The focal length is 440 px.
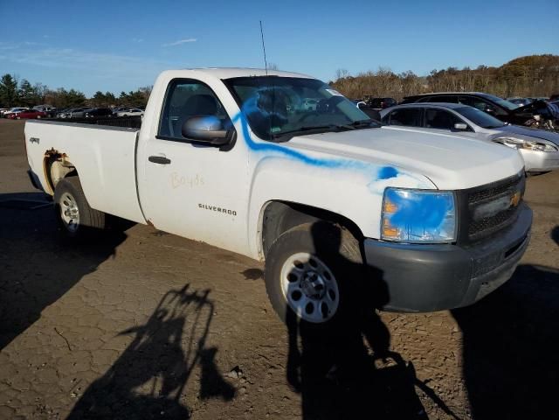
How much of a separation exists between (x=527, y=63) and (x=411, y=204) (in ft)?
243

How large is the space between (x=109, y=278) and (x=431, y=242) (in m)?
3.24

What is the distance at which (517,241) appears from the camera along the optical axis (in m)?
3.06

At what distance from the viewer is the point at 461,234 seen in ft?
8.77

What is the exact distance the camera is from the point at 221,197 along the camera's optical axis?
11.7 feet

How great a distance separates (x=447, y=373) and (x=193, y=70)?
322 cm

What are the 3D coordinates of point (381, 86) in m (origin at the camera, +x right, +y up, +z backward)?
(10.92, 13.26, -46.97)

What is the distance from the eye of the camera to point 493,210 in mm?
2928

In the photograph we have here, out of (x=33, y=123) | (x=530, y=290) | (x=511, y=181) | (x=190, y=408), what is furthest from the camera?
(x=33, y=123)

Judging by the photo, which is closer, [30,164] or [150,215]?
[150,215]

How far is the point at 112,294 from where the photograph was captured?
407 centimetres

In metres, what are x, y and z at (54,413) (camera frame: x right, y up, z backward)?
(-1.30, -1.17, -2.52)

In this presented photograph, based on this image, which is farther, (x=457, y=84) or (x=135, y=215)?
(x=457, y=84)

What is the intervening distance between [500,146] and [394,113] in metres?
6.59

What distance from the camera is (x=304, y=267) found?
10.4ft

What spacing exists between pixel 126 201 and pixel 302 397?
278 centimetres

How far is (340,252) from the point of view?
289 cm

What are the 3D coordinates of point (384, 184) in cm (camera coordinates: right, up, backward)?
(64, 16, -265)

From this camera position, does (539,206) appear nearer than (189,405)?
No

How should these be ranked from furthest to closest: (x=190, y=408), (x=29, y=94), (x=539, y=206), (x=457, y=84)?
(x=29, y=94)
(x=457, y=84)
(x=539, y=206)
(x=190, y=408)

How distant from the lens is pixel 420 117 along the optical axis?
9.41m

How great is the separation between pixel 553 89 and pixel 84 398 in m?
44.9

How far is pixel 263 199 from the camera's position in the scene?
10.7 ft
